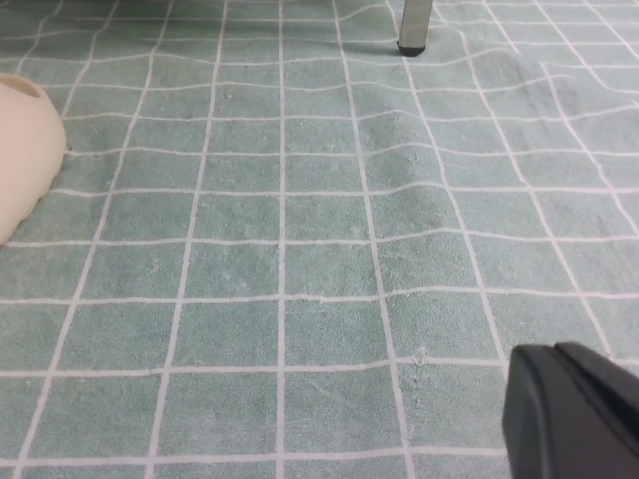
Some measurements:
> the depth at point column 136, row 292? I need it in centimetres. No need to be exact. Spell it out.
twenty-eight centimetres
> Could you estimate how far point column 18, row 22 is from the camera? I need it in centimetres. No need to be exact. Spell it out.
fifty centimetres
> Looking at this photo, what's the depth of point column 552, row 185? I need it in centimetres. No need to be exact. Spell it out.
thirty-five centimetres
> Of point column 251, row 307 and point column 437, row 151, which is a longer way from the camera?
point column 437, row 151
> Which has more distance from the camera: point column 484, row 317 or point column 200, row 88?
point column 200, row 88
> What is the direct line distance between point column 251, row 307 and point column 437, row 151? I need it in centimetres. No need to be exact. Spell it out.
seventeen centimetres
